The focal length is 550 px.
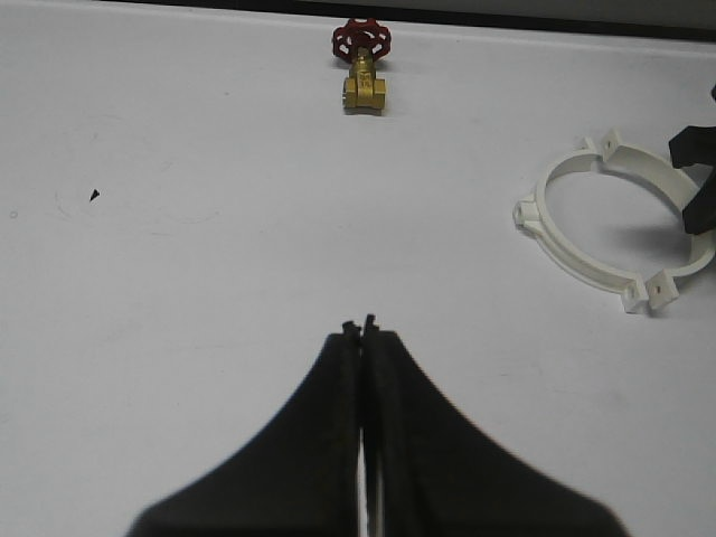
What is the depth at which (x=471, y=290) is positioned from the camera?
1.250ft

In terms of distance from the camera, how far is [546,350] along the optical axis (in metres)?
0.361

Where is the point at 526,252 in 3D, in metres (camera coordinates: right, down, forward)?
(0.123, 0.006, 0.404)

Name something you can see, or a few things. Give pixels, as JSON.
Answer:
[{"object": "ring", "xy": [578, 255]}]

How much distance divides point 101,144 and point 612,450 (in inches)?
16.06

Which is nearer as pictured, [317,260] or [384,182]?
[317,260]

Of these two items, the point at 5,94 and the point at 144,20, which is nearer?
the point at 5,94

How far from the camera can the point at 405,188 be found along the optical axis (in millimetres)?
426

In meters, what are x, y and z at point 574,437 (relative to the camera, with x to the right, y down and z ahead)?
(0.129, 0.116, 0.331)

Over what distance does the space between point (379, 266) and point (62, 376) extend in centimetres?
20.6

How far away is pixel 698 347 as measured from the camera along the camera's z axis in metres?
0.374

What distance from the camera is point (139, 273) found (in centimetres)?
36.1

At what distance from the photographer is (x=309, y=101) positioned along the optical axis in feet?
1.542

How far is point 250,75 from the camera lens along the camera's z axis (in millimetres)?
479

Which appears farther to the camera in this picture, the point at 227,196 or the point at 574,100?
the point at 574,100

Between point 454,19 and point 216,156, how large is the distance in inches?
11.62

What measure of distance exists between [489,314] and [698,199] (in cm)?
17.6

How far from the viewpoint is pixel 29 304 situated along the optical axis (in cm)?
34.1
